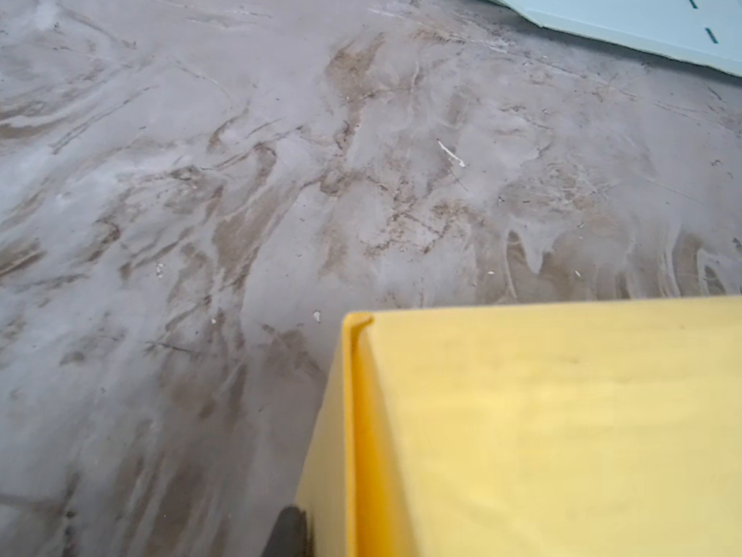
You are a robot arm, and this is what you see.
* **gripper move to the yellow sheet at (x=621, y=472) (L/R, U/D, F/B):** right 1.6 inches, then up 1.1 inches, then back 0.4 inches
